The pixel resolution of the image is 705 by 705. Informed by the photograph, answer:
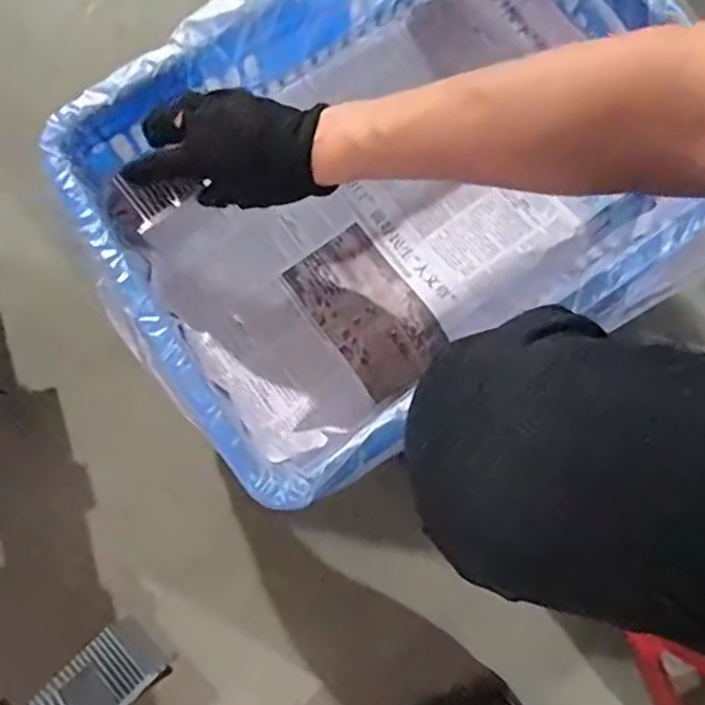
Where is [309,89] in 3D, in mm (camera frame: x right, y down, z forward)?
(-43, -261, 650)

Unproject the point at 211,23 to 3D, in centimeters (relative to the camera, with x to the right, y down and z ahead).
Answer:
(-11.1, -25.7, 50.9)

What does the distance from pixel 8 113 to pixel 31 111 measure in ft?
0.086

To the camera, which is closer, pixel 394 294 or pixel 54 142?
pixel 54 142

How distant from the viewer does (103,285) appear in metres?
0.494

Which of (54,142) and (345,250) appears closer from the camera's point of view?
(54,142)

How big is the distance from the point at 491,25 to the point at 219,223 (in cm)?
33.2

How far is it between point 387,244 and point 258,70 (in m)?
0.194

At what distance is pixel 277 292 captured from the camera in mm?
613

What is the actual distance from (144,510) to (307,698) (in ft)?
0.839

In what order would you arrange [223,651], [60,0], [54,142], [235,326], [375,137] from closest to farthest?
[375,137] → [54,142] → [235,326] → [223,651] → [60,0]

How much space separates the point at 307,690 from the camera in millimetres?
707

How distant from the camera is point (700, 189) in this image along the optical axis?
35.1 centimetres

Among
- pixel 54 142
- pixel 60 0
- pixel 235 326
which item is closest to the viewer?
pixel 54 142

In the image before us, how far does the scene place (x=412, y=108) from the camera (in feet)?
1.388

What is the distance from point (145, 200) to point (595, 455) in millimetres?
406

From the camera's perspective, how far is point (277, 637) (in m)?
0.713

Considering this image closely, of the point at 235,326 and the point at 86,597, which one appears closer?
the point at 235,326

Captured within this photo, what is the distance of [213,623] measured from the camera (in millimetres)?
713

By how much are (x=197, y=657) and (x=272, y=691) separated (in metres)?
0.086

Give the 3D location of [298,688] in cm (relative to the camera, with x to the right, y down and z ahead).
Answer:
(-5.6, 34.3, 70.7)

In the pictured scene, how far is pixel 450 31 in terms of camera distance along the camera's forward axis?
2.103ft

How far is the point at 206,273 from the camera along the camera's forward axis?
1.977 ft
